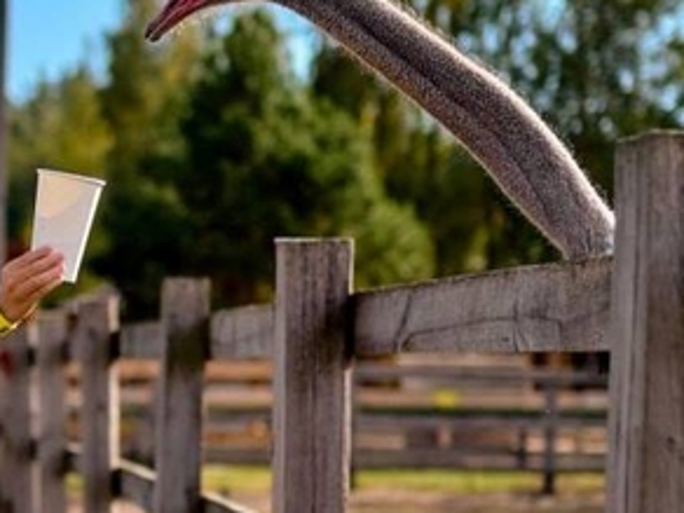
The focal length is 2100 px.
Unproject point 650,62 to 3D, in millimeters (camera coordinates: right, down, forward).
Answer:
(3781, -2393, 26222)

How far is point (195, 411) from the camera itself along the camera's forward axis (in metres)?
5.64

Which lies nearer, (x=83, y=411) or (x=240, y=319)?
(x=240, y=319)

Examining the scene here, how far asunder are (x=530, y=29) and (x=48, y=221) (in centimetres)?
2347

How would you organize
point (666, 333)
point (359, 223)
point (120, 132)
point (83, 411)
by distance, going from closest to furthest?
point (666, 333)
point (83, 411)
point (359, 223)
point (120, 132)

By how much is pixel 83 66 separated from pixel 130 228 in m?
27.8

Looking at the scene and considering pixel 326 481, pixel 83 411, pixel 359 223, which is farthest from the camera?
pixel 359 223

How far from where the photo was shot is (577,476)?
71.6 ft

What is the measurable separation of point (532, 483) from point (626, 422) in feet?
59.7

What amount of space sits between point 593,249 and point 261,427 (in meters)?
18.0

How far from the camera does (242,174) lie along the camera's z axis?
98.3ft

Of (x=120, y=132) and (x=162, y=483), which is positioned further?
(x=120, y=132)

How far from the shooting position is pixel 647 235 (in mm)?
2273

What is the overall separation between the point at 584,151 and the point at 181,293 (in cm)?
1949

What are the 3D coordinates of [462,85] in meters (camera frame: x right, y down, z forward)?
(0.24, -0.34, 4.23)

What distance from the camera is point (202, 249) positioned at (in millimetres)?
29763

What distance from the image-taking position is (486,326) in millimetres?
3052

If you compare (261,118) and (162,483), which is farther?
(261,118)

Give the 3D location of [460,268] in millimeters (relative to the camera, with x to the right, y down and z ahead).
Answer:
(1582, 157, 28419)

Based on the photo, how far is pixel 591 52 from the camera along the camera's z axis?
26.1 meters

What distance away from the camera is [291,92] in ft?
101

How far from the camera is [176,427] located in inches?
224

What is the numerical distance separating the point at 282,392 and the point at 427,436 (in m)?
18.3
